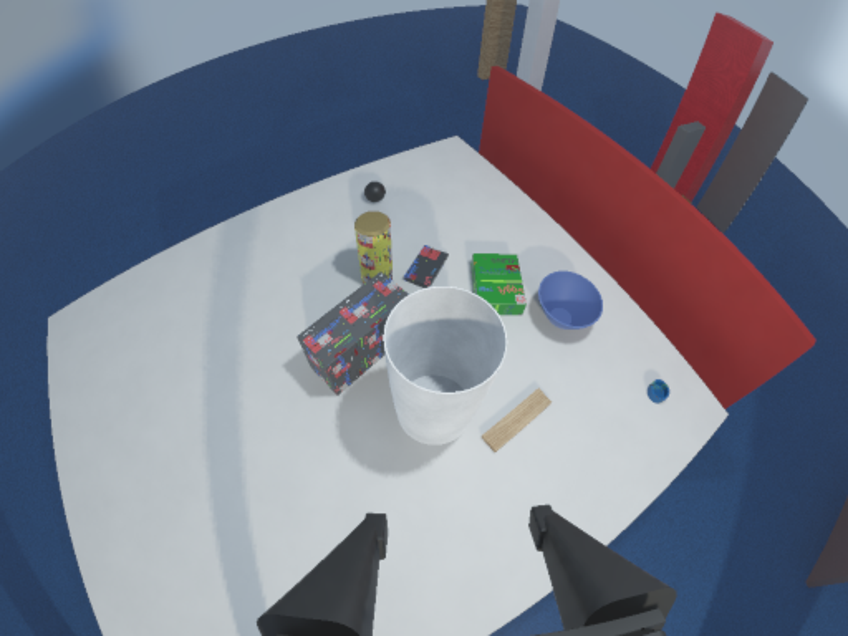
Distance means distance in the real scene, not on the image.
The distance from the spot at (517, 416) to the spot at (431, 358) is 15 centimetres.
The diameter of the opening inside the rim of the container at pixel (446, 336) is 12 centimetres.
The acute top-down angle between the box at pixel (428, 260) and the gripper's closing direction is 63 deg.
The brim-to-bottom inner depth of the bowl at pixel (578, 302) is 6 centimetres.
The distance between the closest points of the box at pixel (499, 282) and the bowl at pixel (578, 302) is 2 centimetres.
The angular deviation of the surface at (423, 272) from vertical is 89 deg.
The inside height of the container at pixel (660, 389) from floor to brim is 1 centimetre.
